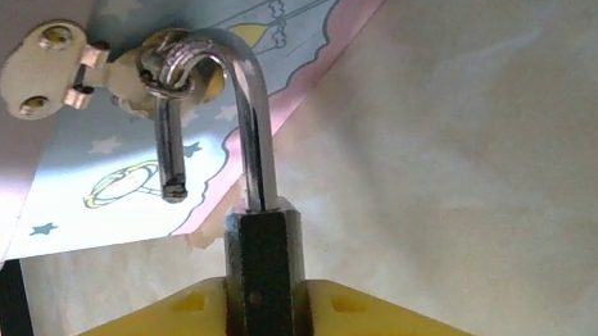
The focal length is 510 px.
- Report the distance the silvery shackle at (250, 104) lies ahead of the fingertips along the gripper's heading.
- 0.7 centimeters
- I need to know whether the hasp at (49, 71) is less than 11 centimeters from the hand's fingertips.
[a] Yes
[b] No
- a
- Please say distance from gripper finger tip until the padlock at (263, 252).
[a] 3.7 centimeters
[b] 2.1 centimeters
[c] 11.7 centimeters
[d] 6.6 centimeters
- b
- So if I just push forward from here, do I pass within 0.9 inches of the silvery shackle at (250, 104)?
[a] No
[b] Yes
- a
